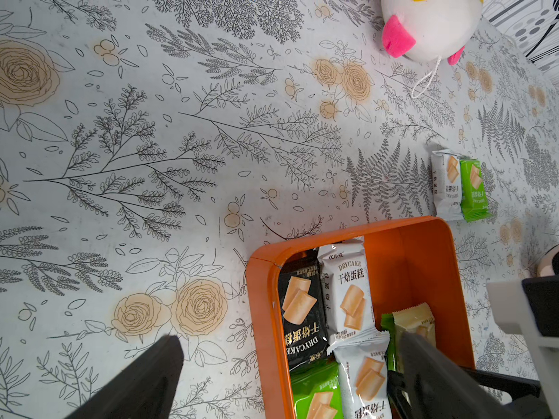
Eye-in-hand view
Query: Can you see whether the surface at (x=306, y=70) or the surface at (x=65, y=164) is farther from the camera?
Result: The surface at (x=306, y=70).
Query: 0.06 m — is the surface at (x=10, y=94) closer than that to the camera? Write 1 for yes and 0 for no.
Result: 0
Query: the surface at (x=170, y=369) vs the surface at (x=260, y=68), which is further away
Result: The surface at (x=260, y=68).
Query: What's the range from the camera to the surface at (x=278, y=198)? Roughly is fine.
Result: About 0.21 m.
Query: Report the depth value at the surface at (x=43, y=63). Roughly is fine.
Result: About 0.16 m.
